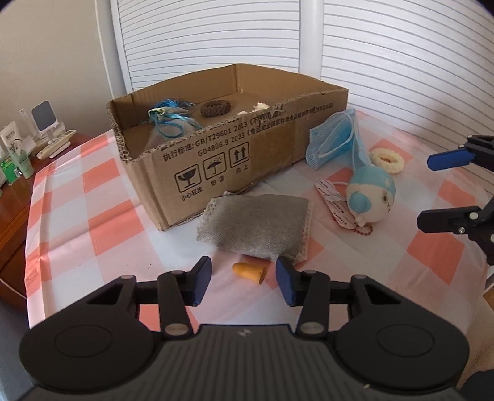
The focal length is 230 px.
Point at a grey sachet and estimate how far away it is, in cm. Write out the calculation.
Location: (256, 230)
Edge pixels: (200, 219), (310, 232)
Apparent size = √((310 - 200)² + (232 - 219)²) = 111 px
Real size ≈ 9.1 cm
Depth = focal length · real size / apparent size = 230 · 9.1 / 111 = 18.9 cm
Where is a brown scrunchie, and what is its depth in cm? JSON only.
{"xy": [215, 108], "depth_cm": 31.8}
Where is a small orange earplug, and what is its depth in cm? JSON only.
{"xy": [249, 272], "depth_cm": 15.7}
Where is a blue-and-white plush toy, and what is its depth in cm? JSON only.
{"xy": [370, 197], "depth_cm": 16.3}
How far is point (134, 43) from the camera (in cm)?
62.6
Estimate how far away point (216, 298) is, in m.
0.15
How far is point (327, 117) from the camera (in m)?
0.23
